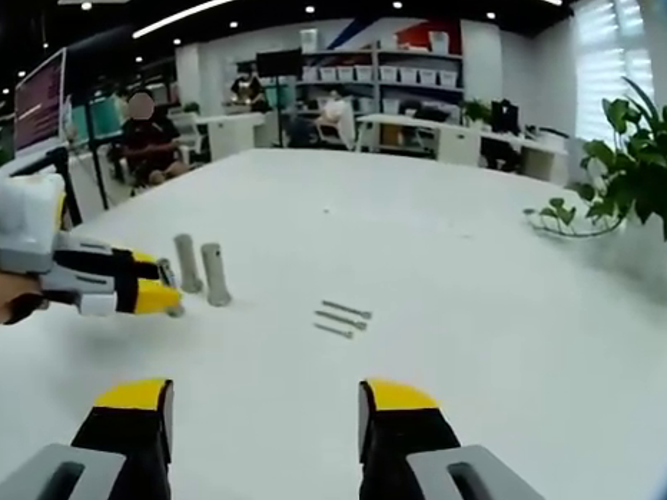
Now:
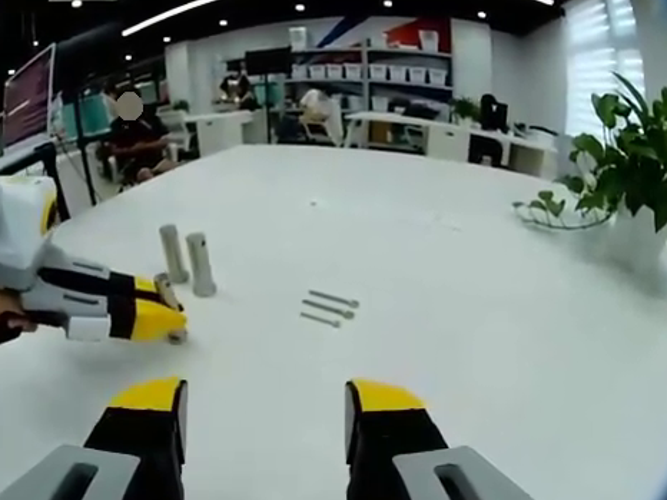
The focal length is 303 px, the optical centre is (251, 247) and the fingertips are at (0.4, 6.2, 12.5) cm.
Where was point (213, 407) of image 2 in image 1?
[222, 411]
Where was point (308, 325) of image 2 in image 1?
[321, 335]
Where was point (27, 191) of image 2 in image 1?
[43, 188]
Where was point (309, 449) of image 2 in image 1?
[319, 453]
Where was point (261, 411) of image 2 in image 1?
[272, 418]
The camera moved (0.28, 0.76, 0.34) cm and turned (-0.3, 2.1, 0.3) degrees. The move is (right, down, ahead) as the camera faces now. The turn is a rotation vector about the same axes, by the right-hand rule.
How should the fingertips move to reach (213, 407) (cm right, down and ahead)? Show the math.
Match in image 1: (222, 411)
Lens distortion: too large to triangulate
Depth by eye ≈ 19.1 cm
Right of the camera ≈ -2.6 cm
Down from the camera ≈ 11.3 cm
Offset = (right, down, depth) − fingertips = (-2.6, 11.3, 19.1) − (0.4, 6.2, 12.5) = (-3.0, 5.1, 6.6) cm
If I closed now, would that point be between the fingertips? no
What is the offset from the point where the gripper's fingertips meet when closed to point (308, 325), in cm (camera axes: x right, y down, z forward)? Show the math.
Match in image 1: (321, 335)
Lens distortion: small
Corrected for the turn = (321, 335) rotated by (0.3, -2.1, -0.3) degrees = (310, 332)
Disparity in y = 332 − 325 = 7 px, too small to triangulate
Depth by eye ≈ 26.0 cm
Right of the camera ≈ 5.1 cm
Down from the camera ≈ 7.0 cm
Offset = (right, down, depth) − fingertips = (5.1, 7.0, 26.0) − (0.4, 6.2, 12.5) = (4.7, 0.8, 13.5) cm
If I closed now, would that point be between the fingertips? no
